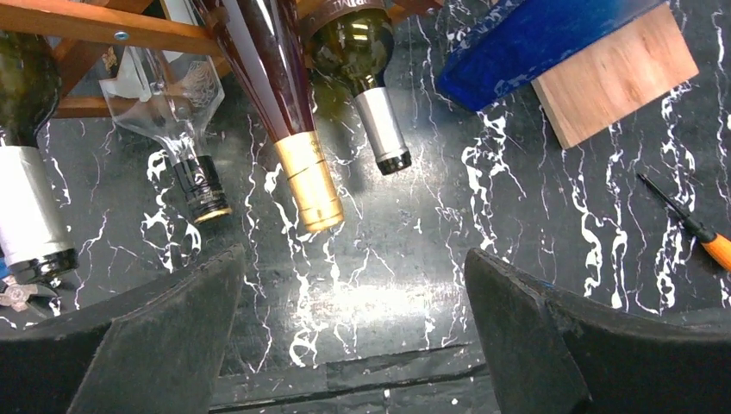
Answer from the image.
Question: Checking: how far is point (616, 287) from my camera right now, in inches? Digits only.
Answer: 17.6

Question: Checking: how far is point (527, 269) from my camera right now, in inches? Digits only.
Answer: 16.7

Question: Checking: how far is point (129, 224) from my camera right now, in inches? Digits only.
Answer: 13.5

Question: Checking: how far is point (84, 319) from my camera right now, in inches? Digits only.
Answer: 3.0

